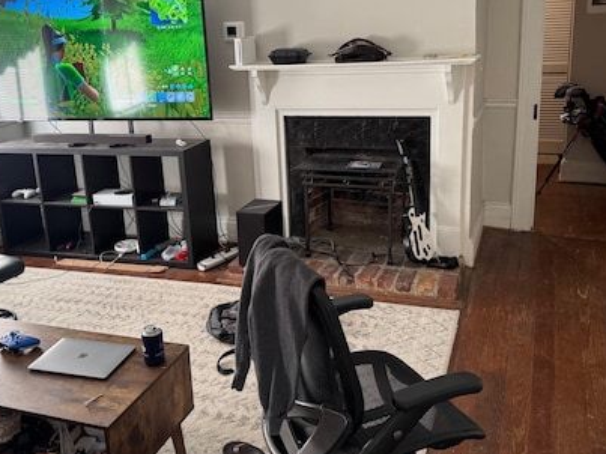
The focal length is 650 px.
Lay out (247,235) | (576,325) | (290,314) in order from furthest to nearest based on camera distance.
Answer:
(247,235), (576,325), (290,314)

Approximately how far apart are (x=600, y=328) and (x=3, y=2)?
3.95 meters

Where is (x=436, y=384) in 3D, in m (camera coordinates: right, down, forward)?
(0.33, 0.38, 1.65)

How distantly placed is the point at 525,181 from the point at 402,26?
146 cm

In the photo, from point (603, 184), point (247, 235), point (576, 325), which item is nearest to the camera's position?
point (576, 325)

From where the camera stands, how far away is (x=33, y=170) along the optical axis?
14.7ft

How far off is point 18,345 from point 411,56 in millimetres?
2674

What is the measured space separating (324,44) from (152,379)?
2.54m

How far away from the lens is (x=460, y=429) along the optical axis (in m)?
1.78

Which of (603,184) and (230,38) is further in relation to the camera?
(603,184)

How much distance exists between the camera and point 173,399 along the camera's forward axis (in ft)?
7.22

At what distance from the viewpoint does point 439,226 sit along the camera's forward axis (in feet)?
13.1

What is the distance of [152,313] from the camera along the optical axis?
349 centimetres

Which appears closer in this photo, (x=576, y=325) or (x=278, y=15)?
(x=576, y=325)

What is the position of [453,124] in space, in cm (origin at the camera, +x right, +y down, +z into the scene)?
(86, -60, 377)

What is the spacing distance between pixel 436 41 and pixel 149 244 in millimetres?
2205

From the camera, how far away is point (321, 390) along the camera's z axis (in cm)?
162

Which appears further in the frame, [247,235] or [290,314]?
[247,235]

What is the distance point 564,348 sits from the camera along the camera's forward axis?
308cm

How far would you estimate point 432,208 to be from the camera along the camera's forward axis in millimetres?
3985

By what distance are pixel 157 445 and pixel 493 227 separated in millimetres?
3195

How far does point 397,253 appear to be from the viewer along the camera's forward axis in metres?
4.10

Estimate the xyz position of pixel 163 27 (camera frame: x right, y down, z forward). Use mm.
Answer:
(-852, -1214, 3852)
